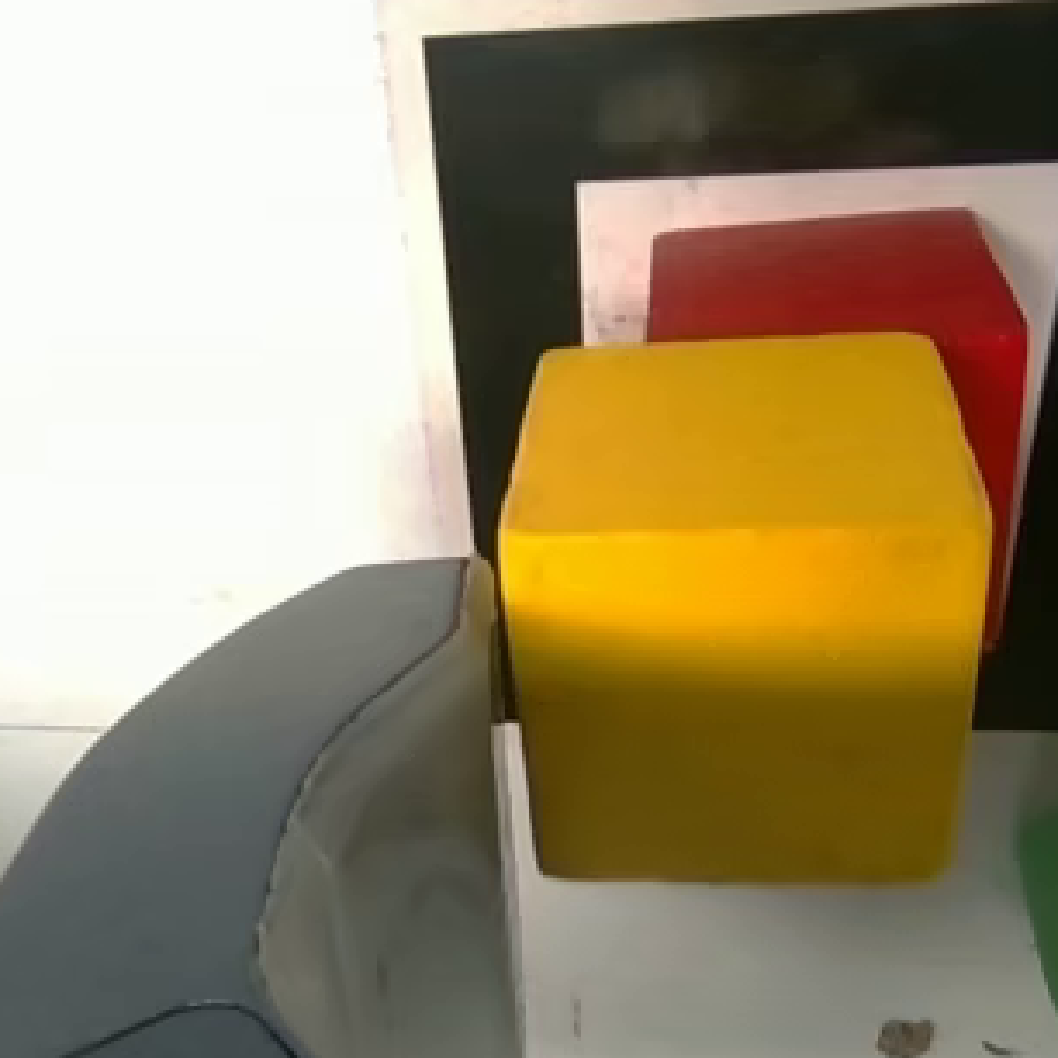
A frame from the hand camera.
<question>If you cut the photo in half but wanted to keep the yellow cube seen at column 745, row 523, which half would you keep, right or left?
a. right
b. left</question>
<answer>a</answer>
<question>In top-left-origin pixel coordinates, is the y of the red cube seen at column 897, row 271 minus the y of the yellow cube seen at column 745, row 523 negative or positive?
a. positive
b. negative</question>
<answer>b</answer>
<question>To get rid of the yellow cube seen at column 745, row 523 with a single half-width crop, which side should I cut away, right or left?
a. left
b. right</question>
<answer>b</answer>
